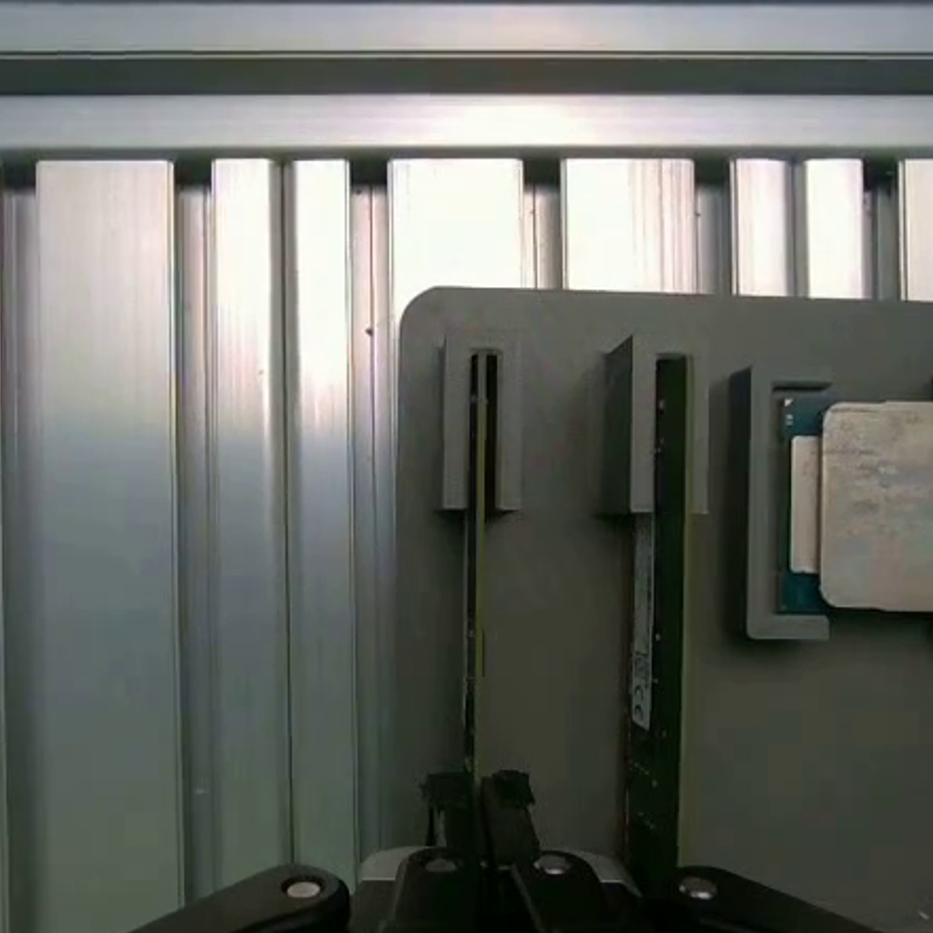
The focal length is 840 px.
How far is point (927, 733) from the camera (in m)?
0.18
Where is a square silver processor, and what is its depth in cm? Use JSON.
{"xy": [917, 496], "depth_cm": 17.1}
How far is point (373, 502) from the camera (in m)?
0.19
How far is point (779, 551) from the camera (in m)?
0.17
